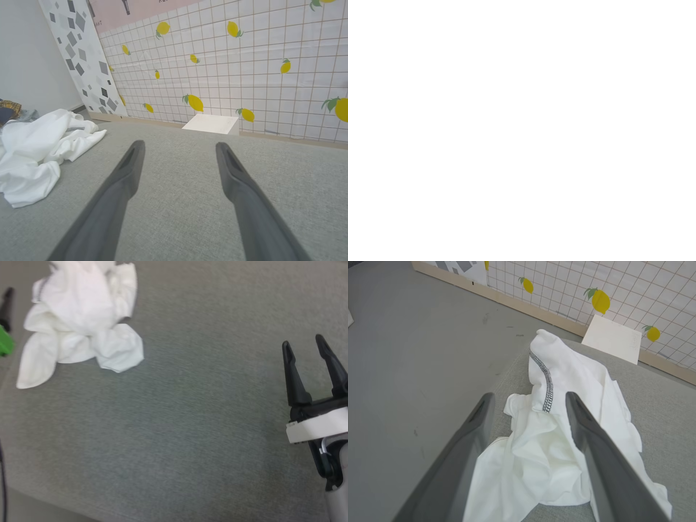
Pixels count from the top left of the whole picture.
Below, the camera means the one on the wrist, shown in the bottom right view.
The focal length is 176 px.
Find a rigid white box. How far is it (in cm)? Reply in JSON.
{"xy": [612, 339], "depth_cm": 70.1}
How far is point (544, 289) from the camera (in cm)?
80.0
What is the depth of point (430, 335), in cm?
83.3
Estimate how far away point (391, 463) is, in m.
0.539
